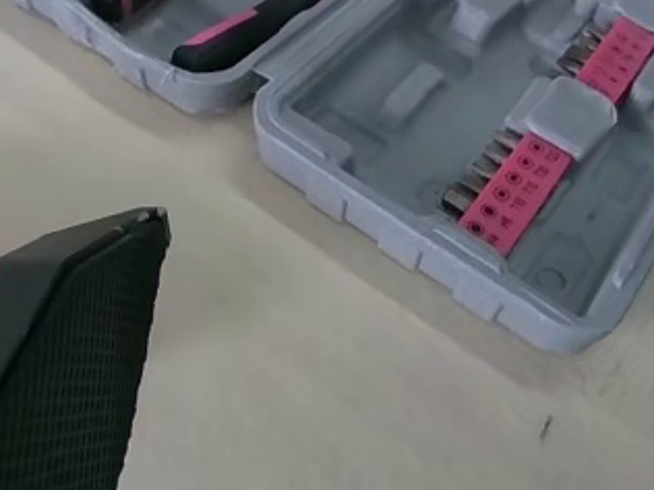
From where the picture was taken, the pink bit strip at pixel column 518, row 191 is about 23.1 centimetres away.
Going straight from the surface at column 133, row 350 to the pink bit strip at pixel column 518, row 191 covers 16.0 centimetres.
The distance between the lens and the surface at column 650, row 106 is 26.4 centimetres.
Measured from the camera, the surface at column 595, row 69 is 26.5 centimetres away.
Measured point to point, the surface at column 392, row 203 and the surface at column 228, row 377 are 6.1 centimetres apart.
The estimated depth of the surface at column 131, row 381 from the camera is 9.3 centimetres.
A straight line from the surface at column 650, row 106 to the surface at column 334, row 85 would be 10.8 centimetres long.
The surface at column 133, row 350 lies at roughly 9.3 centimetres from the camera.
